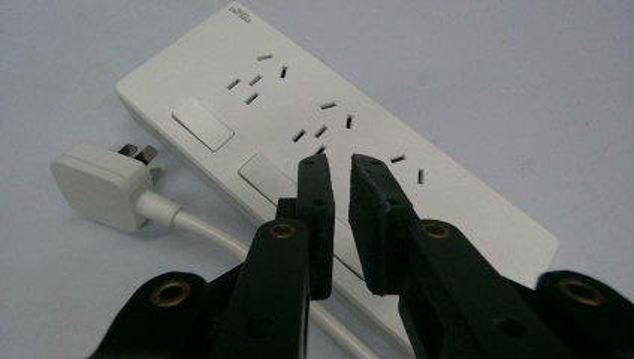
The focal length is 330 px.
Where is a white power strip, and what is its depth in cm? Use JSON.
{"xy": [247, 106], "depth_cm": 16.0}
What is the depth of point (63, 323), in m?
0.140
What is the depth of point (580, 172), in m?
0.193
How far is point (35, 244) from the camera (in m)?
0.151
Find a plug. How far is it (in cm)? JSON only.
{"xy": [103, 177], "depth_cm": 12.9}
